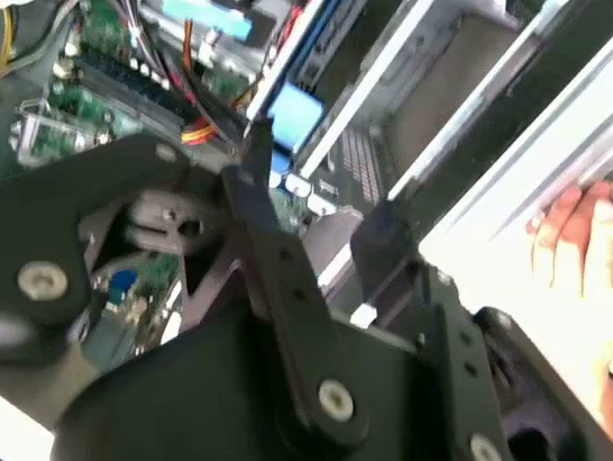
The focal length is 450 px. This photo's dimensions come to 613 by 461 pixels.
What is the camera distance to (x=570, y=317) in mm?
400

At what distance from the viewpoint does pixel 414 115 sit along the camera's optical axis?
310mm

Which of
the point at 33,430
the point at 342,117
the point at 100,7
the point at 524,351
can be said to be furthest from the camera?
the point at 100,7

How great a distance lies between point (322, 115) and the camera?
21.0 cm

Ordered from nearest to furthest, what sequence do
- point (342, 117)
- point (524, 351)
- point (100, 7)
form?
point (524, 351)
point (342, 117)
point (100, 7)

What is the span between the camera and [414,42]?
328 mm

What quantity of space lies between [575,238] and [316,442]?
38.4 centimetres

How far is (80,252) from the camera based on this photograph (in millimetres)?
69

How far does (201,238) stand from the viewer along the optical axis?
0.351ft

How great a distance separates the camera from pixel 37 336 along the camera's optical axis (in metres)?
0.06

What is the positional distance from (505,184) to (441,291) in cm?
31.7

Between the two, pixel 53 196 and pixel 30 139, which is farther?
pixel 30 139

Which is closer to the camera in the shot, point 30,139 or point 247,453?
point 247,453

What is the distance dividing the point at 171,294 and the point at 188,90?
169 mm

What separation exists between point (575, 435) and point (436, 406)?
33 mm

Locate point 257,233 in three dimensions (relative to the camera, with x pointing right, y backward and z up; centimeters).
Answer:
(-1.0, -9.0, 0.0)

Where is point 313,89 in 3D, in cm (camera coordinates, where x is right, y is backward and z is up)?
(0.3, -20.5, 6.5)

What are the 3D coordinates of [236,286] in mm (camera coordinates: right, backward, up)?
(-15, -94, -12)

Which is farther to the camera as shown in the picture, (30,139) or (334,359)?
(30,139)

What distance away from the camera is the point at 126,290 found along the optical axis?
44.0 centimetres

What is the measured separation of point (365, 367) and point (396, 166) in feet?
0.75

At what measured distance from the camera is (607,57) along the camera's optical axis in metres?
0.33

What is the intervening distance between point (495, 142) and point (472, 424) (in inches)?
5.86
